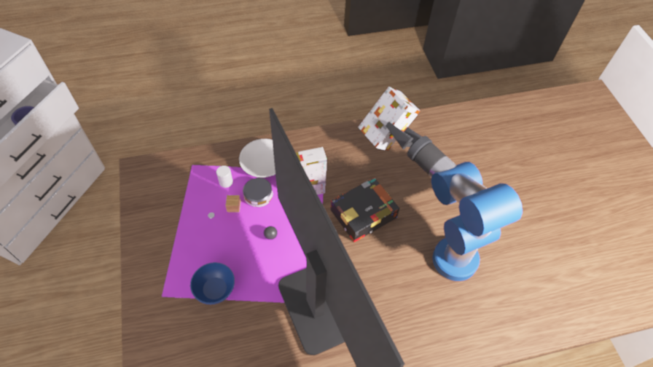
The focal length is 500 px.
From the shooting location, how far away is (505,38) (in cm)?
265.3

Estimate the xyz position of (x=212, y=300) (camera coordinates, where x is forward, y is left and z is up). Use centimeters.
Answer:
(129.4, 29.3, -30.1)

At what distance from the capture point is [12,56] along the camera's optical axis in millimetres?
1718

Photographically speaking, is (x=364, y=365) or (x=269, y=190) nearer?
(x=364, y=365)

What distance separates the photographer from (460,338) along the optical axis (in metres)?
1.267

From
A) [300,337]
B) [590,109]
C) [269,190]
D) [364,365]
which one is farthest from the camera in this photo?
[590,109]

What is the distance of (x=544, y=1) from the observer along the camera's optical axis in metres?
2.504

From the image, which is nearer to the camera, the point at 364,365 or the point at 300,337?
the point at 364,365

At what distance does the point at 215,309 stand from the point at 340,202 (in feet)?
1.444

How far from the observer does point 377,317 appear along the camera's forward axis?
0.815m

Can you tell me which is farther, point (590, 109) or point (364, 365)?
point (590, 109)

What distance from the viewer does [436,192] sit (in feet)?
4.524

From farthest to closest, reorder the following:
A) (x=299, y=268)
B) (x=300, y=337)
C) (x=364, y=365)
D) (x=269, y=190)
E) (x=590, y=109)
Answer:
1. (x=590, y=109)
2. (x=269, y=190)
3. (x=299, y=268)
4. (x=300, y=337)
5. (x=364, y=365)

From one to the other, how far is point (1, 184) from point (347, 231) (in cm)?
127.0

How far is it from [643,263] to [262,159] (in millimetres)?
1130

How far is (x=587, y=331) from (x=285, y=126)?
5.581ft

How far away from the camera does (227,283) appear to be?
4.334 feet

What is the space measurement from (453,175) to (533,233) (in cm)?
32.8

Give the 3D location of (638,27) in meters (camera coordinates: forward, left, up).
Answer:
(1.619, -1.005, 0.503)

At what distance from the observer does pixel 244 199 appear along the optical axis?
57.75 inches

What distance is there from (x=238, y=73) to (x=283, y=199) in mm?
1683

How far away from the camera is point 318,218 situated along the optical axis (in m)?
0.970

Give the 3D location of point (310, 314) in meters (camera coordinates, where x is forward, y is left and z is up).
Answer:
(1.278, 0.040, -0.334)
